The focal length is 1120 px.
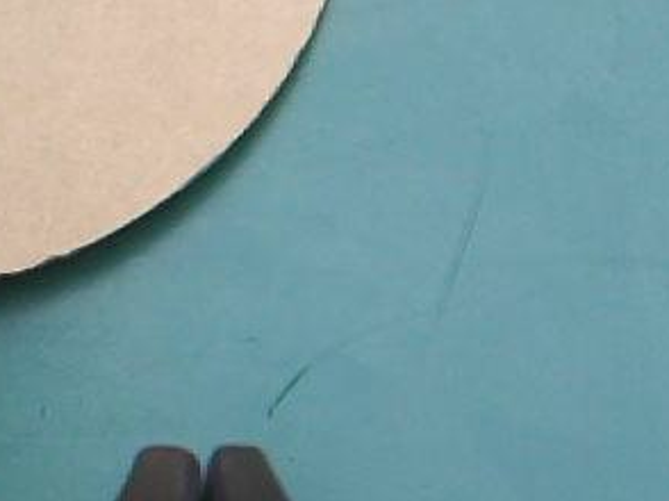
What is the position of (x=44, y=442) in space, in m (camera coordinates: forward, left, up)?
(0.198, 0.052, -0.035)

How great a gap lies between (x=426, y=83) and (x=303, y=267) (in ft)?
0.147

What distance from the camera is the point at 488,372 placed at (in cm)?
20.8

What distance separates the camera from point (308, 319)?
208 millimetres

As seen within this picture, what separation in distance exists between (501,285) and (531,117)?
0.113 ft

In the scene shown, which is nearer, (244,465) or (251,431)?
(244,465)

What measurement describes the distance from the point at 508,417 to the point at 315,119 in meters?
0.066

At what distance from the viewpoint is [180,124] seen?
215 millimetres

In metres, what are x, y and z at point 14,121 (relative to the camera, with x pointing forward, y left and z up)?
(0.212, 0.062, 0.025)

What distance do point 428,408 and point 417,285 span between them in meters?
0.023

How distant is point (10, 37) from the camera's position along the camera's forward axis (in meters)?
0.217

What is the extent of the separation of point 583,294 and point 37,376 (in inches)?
3.97

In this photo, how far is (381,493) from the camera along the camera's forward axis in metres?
0.200

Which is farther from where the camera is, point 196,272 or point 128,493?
point 196,272

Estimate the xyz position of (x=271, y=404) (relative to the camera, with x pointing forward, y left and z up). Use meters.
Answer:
(0.203, 0.011, -0.028)

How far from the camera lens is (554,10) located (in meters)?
0.230

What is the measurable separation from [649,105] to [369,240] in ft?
0.199

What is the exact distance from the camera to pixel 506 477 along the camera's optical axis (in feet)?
0.665

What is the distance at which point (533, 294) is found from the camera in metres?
0.213

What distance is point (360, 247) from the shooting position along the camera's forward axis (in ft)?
0.698

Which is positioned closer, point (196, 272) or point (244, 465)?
point (244, 465)
